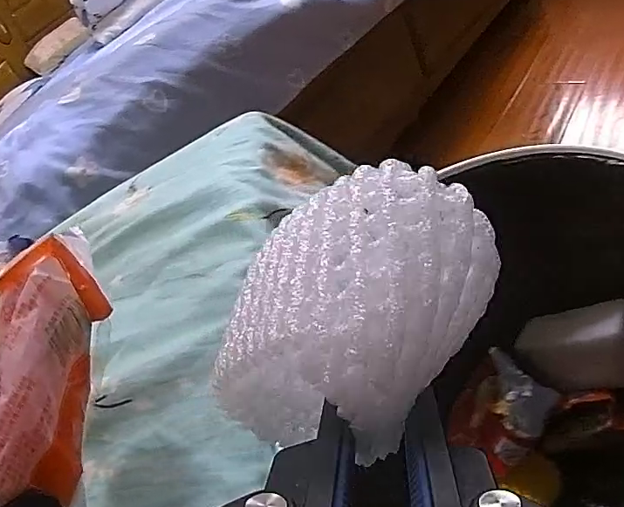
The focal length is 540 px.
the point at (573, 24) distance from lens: 131 cm
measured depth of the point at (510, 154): 25 cm
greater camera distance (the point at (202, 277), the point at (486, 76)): The point at (486, 76)
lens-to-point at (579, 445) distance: 27 cm
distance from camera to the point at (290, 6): 85 cm
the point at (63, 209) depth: 64 cm
